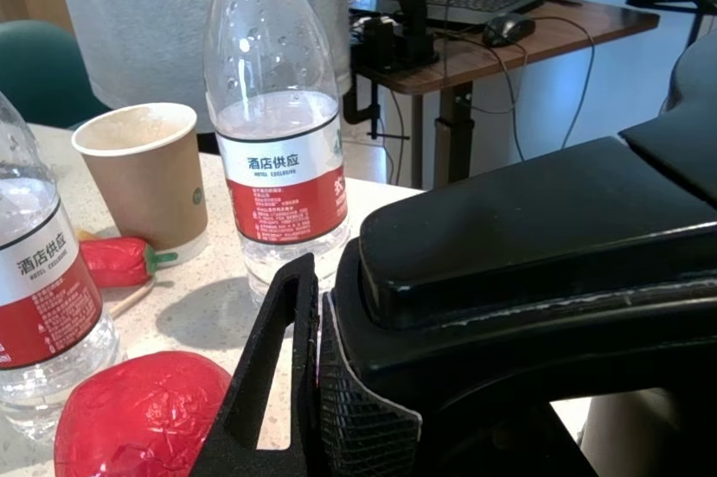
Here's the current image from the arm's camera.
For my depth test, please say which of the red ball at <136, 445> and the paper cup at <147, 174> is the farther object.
The paper cup, by depth.
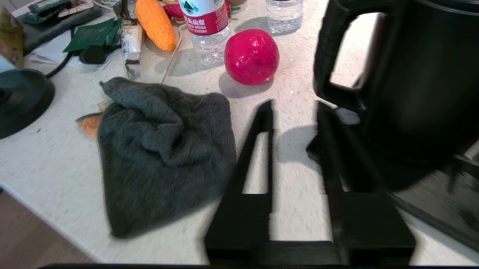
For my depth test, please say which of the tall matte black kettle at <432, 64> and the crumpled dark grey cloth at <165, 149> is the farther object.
The crumpled dark grey cloth, by depth.
